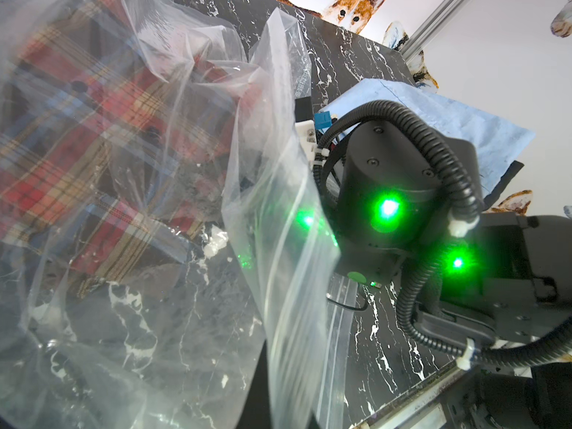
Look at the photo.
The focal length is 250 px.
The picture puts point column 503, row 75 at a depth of 58 cm.
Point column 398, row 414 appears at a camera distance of 32 cm.
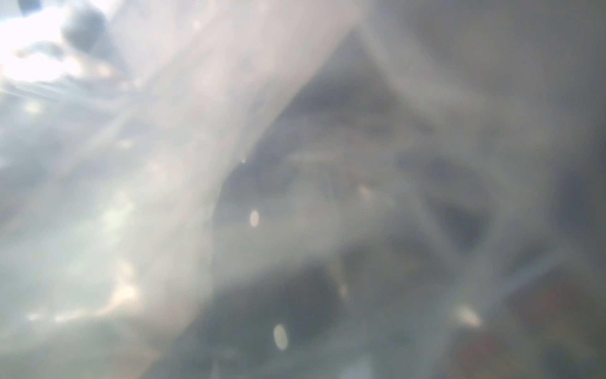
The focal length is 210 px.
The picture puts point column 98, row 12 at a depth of 36 cm.
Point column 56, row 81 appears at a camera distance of 47 cm.
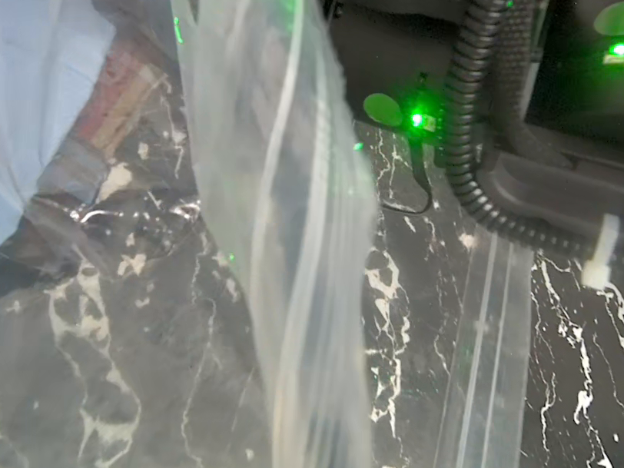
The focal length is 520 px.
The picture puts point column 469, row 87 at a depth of 13 cm.
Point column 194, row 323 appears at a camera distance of 27 cm.
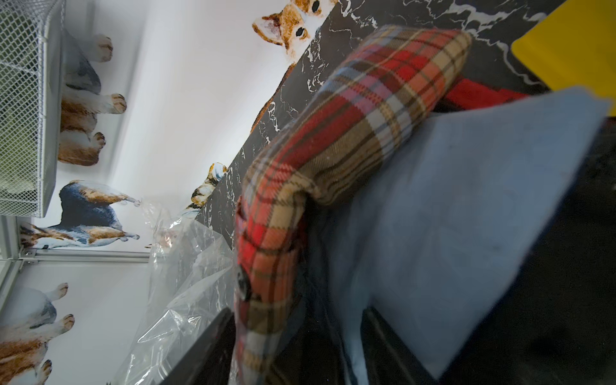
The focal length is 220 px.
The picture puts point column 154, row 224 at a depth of 76 cm.
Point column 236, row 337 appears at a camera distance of 9 cm.
